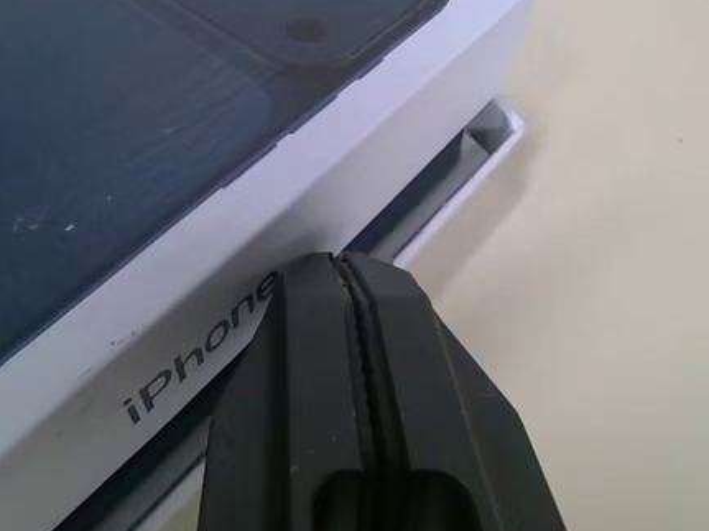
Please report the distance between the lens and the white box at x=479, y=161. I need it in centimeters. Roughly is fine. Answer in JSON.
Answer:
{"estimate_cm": 14}
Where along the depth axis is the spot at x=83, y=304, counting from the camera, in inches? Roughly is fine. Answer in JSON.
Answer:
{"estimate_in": 3}
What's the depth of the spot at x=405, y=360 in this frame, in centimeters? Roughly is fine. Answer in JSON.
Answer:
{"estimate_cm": 7}
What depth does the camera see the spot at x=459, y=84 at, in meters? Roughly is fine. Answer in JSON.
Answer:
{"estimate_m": 0.12}
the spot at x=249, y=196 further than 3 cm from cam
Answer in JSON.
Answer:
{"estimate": true}
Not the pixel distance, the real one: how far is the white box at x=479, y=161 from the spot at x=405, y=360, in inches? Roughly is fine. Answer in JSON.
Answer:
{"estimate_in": 3}
